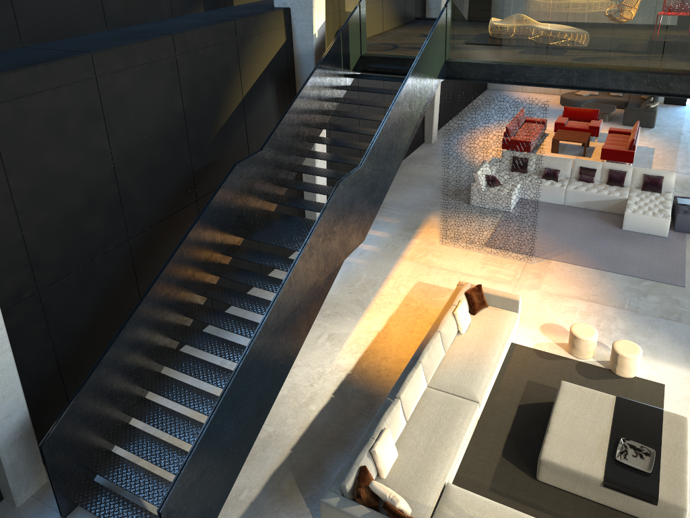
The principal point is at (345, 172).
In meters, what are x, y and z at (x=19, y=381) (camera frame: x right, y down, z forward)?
(-3.65, 2.34, 6.64)

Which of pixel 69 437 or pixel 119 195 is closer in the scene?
pixel 69 437

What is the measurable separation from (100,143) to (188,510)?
14.3ft

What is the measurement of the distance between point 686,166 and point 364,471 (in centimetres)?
1319

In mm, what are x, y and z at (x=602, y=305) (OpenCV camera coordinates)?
(4402, 2281, 10124)

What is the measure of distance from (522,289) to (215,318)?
18.4 feet

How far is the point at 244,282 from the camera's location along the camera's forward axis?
831cm

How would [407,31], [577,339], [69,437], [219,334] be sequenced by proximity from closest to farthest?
1. [69,437]
2. [577,339]
3. [219,334]
4. [407,31]

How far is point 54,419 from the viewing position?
753 centimetres

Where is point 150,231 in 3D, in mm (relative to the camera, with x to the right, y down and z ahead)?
(-2803, 852, 8527)

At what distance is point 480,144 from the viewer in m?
17.8

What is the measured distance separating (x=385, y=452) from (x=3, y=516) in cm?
449

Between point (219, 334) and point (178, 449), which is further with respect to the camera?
point (219, 334)

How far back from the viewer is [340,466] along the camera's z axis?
7298 mm

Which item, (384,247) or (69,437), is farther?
(384,247)

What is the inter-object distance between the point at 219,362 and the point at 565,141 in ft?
41.7

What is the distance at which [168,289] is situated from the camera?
25.4 ft

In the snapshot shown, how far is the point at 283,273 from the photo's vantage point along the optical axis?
453 inches

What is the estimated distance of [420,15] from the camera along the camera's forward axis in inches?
1205

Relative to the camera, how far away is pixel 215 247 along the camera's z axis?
8481 mm

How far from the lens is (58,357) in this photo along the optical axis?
7.44m

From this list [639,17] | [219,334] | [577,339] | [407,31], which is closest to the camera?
[577,339]

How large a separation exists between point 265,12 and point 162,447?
6.88m
